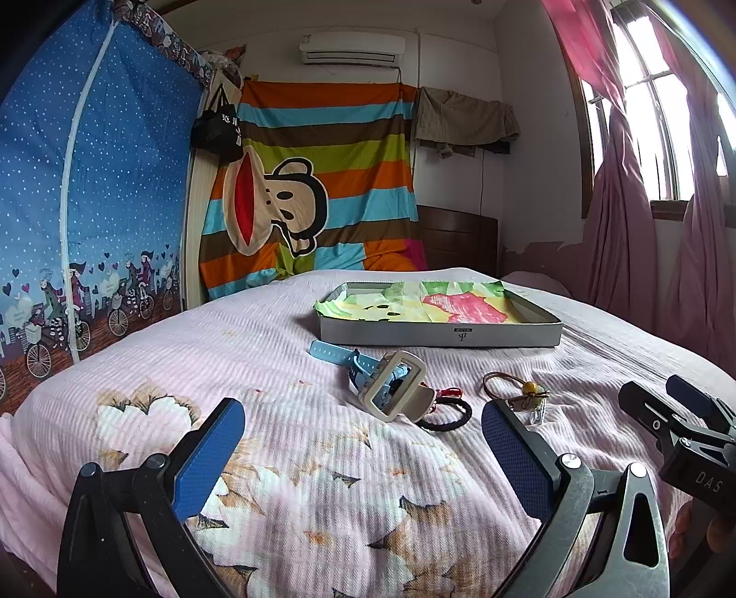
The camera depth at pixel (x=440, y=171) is 177 cm.
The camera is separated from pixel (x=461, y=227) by 182 cm.
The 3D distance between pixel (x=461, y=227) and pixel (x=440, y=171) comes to 43 cm.
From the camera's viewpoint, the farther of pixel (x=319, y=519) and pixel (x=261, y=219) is pixel (x=261, y=219).
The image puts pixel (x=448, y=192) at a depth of 180 cm.
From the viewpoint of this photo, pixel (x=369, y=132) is 162 cm away.
